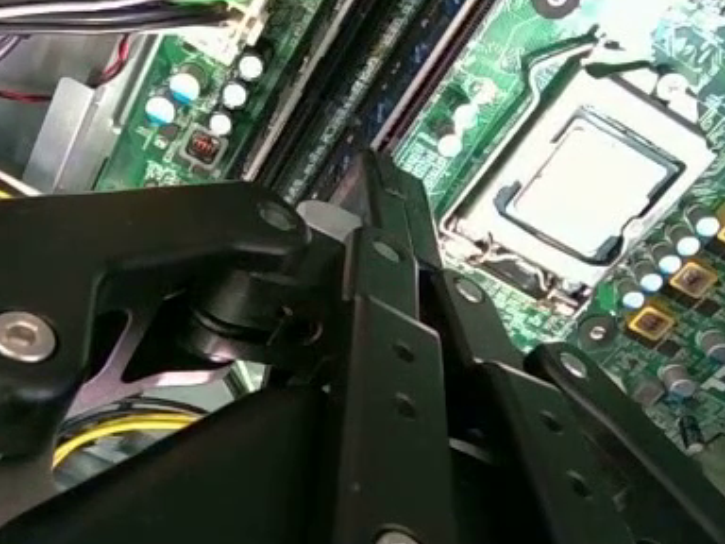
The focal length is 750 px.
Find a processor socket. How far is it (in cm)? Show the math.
Position in the image: (599, 161)
Endpoints: (494, 274), (656, 97)
Apparent size = √((656 - 494)² + (274 - 97)²) = 240 px
True size ≈ 6.6 cm
Distance from the camera = focal length · true size / apparent size = 750 · 6.6 / 240 = 20.6 cm
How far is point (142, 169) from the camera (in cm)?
21.6
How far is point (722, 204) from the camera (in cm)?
20.8
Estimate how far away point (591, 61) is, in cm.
18.8
